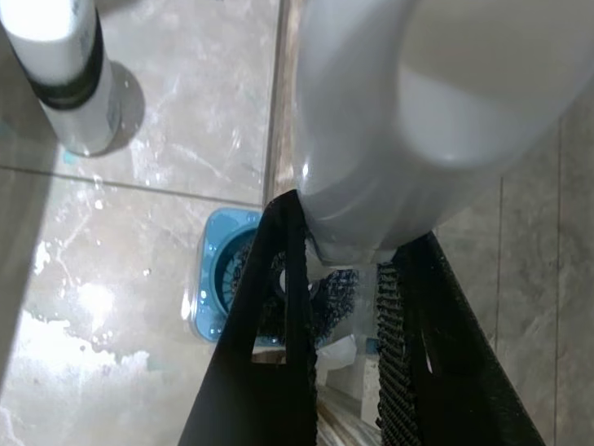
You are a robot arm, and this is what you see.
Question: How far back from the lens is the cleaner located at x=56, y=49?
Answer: Around 35.2 cm.

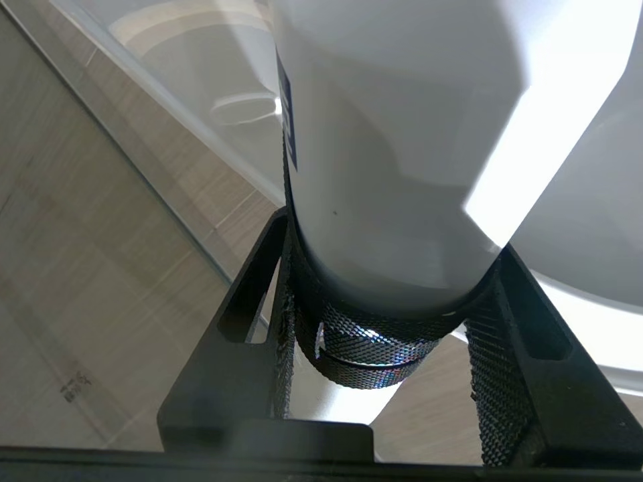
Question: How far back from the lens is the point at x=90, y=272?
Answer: Around 80.1 cm.

